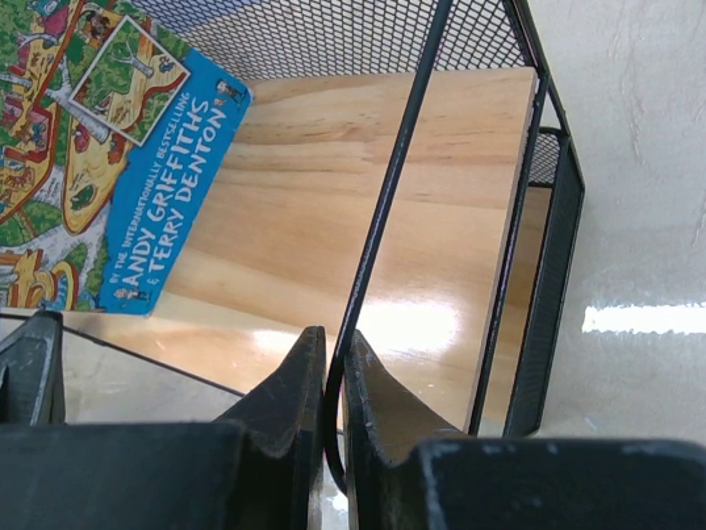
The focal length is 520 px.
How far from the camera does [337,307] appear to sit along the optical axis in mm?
218

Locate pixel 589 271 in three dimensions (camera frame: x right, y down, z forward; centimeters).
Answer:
(15.0, 0.4, 33.1)

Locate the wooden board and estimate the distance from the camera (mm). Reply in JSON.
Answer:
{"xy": [355, 216], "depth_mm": 220}

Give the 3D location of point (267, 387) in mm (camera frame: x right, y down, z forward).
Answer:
(-16, 23, 97)

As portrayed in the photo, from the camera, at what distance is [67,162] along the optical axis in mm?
191

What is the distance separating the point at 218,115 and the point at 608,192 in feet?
0.807

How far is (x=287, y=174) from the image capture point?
239 mm

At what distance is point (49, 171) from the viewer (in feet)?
0.616

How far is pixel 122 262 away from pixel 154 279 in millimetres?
23

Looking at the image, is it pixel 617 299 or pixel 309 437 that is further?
pixel 617 299

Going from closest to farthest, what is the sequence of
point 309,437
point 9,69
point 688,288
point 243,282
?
point 309,437, point 9,69, point 243,282, point 688,288

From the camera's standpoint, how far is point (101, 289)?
229 millimetres

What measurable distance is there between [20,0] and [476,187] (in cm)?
16.3

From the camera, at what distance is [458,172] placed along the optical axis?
0.664 ft

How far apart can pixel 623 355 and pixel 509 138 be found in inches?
7.48

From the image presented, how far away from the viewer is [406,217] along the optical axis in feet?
0.690

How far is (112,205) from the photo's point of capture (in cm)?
21.4

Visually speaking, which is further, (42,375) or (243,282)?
(42,375)

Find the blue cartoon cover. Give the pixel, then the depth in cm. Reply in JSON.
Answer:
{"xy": [53, 124], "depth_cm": 18.1}
